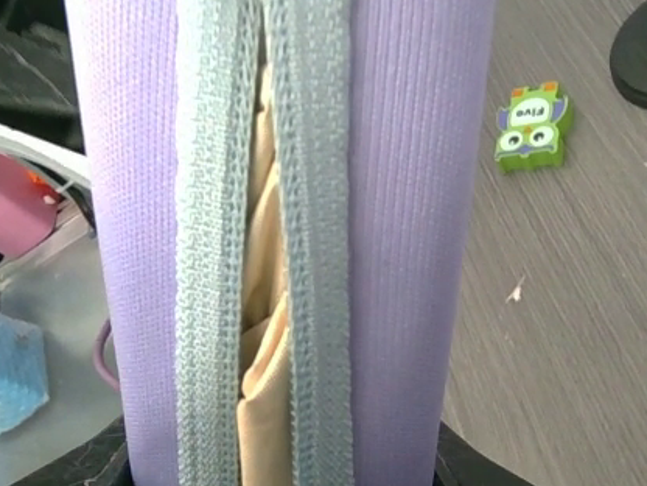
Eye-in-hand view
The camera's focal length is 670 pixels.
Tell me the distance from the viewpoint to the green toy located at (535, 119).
51.3 cm

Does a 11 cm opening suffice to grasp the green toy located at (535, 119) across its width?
yes

